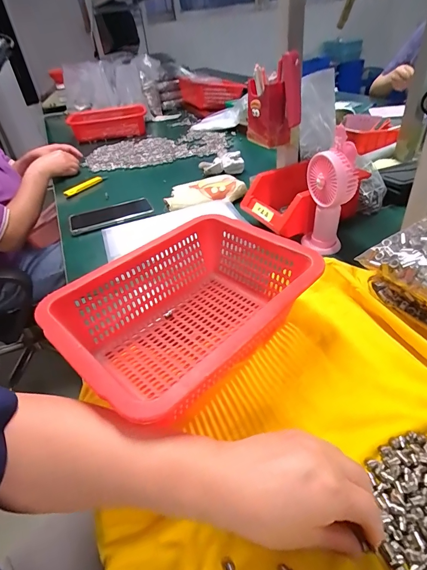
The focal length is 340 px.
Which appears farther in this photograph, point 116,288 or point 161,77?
point 161,77

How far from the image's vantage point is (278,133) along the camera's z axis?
0.570 metres

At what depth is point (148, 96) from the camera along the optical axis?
1.479 metres

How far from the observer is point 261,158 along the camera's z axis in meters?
0.943

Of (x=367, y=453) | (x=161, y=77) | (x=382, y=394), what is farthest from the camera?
(x=161, y=77)

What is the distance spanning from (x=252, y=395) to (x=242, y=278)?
16.9 cm

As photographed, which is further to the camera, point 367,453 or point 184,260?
point 184,260

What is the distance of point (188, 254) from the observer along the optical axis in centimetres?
46.1

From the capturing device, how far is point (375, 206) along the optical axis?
60.7 centimetres

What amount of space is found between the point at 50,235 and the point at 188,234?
2.336ft

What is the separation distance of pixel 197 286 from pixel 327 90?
20.66 inches

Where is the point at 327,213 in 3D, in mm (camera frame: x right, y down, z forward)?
(171, -107, 503)

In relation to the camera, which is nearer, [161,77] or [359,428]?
[359,428]

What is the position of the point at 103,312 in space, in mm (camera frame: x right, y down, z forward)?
(-127, 32, 388)

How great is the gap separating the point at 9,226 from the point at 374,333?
0.822m

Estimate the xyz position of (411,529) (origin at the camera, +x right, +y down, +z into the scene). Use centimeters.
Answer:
(14.0, 17.3, 23.8)

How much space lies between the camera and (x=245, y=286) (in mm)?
461

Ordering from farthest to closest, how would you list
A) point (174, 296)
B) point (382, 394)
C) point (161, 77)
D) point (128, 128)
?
point (161, 77), point (128, 128), point (174, 296), point (382, 394)

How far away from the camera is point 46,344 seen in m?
1.301

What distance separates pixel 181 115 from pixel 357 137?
0.973 meters

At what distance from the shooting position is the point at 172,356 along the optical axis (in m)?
0.384

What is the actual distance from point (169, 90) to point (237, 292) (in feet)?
4.568

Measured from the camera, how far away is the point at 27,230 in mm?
841
